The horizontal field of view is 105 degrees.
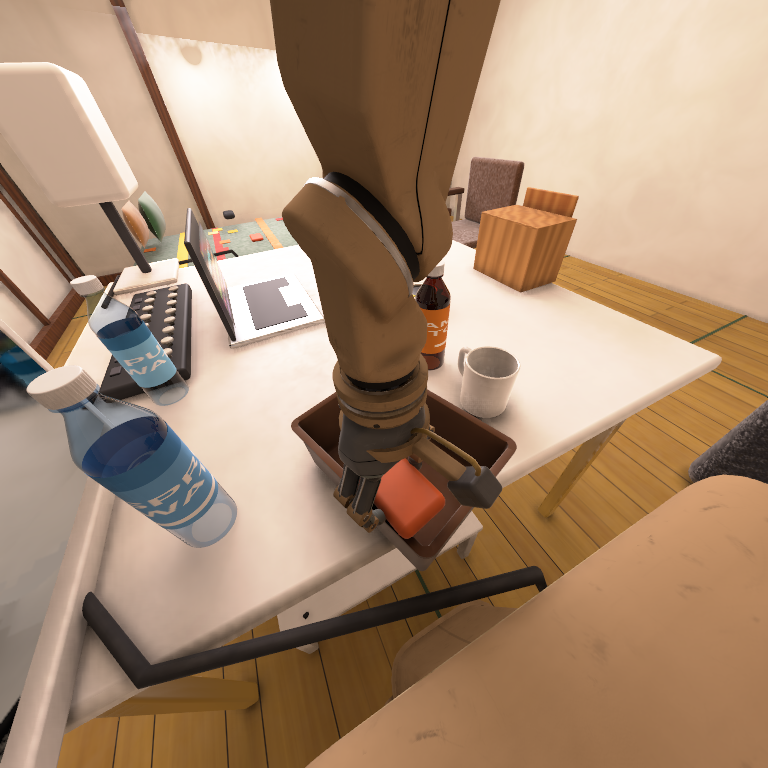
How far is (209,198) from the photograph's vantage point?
9.654 ft

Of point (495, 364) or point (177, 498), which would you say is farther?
point (495, 364)

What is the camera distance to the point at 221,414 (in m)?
0.52

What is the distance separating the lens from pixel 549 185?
2797 millimetres

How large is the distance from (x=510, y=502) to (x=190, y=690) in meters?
1.03

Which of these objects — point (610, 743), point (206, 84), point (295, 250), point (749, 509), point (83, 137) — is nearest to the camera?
point (610, 743)

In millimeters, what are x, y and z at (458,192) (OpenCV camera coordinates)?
(533, -1371, 2089)

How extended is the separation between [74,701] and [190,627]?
0.320 feet

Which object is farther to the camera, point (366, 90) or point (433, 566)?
point (433, 566)

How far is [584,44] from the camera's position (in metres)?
2.21

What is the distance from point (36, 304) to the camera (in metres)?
2.23

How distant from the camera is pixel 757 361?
1.61 metres

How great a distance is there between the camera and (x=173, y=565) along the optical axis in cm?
34.4

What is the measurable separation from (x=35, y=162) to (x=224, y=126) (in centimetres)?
278.1

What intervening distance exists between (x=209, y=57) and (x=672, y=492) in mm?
4229

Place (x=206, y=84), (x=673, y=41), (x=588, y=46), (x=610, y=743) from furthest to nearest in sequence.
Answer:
(x=206, y=84) > (x=588, y=46) > (x=673, y=41) > (x=610, y=743)

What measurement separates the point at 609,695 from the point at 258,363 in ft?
2.12

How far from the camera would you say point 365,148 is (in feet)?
0.28

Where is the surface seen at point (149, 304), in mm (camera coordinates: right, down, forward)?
(-640, -217, 797)

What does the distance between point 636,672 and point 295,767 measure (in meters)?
1.04

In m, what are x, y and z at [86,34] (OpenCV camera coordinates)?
(-2.127, -2.499, 2.086)

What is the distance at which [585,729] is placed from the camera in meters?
0.09

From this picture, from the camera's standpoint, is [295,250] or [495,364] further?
[295,250]
